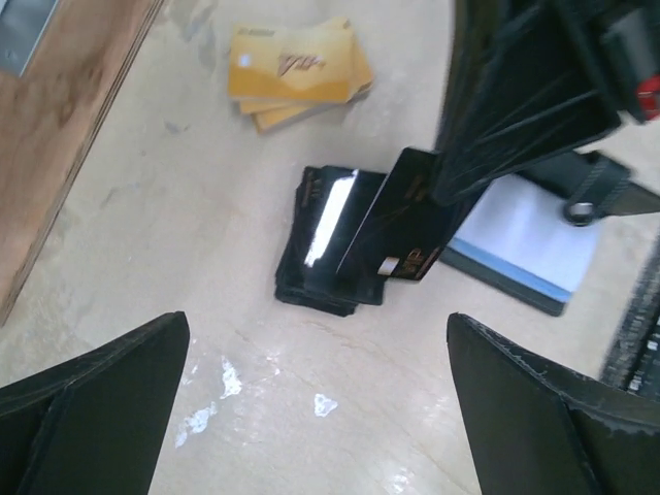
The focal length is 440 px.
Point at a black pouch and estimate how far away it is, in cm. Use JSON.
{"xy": [326, 242], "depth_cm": 30.5}
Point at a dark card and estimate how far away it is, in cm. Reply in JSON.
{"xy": [398, 222], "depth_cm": 23.1}
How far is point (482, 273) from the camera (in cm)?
32.6
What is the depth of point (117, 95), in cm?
33.1
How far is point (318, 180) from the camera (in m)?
0.308
